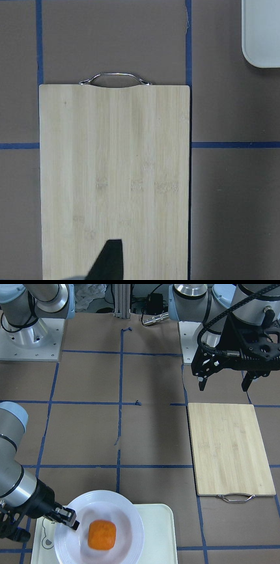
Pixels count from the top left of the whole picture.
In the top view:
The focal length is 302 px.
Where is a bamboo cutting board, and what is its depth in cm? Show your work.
Location: (114, 182)
Edge pixels: (40, 186), (188, 187)
Size in pixels = sqrt((188 - 40)^2 + (187 - 186)^2) = 148 px
Actual size: about 24.3 cm
Depth = focal length * actual size / size in pixels = 302 * 24.3 / 148 = 49.6 cm
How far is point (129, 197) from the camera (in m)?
0.491
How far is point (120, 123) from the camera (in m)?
0.485
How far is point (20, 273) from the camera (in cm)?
51.7
